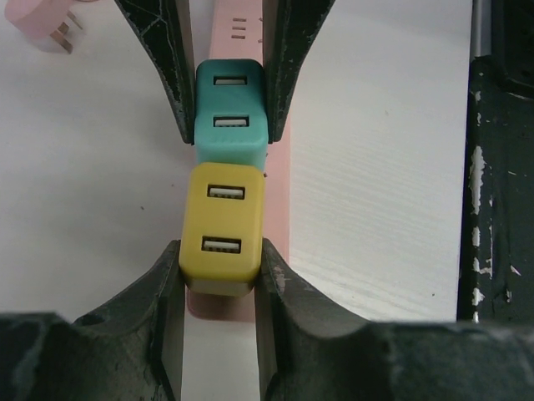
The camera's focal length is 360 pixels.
1. When passing the pink three-pin plug located at (37,17) over to the yellow plug located at (222,231), does the object travel leftward in the photo?
[A] yes
[B] no
[B]
2. If a scanner read this picture from top to bottom, which of the pink three-pin plug located at (37,17) or the teal USB plug located at (232,117) would get scanned last?
[A] the pink three-pin plug
[B] the teal USB plug
[B]
3. Once the image is turned upside down by a half-turn rotation, is the teal USB plug located at (232,117) on the right or left of the pink three-pin plug located at (37,17)?
[A] right
[B] left
[B]
4. To make 'the pink three-pin plug located at (37,17) is ___ the camera than the teal USB plug located at (232,117)' true, which would you put in the blank, closer to or farther from?
[A] closer to
[B] farther from
[B]
5. A time-of-flight sensor at the camera times light round trips. Which gives the shorter round trip: the pink three-pin plug located at (37,17) or the yellow plug located at (222,231)?
[A] the yellow plug
[B] the pink three-pin plug
[A]
